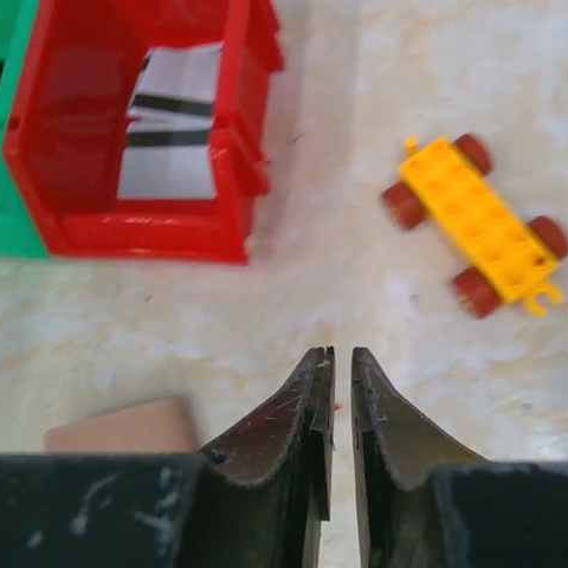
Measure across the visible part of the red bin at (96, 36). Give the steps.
Real size ≈ 13.1 cm
Edges: (9, 121), (261, 131)
Apparent size = √((261 - 9)² + (131 - 121)²) = 252 px
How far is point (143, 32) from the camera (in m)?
0.342
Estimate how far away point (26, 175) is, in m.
0.264
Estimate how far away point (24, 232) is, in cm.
28.9
